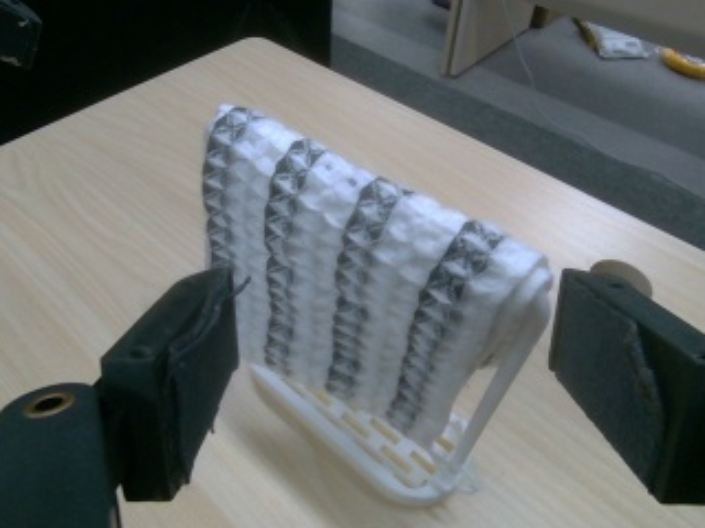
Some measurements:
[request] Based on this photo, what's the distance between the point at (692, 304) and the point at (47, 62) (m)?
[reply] Straight line: 1.394 m.
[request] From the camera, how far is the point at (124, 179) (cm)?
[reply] Its depth is about 46.0 cm.
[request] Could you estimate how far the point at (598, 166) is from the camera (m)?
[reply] Around 1.453 m.
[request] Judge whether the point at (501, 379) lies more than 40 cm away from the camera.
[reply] no
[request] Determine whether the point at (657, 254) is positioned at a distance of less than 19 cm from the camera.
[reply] no
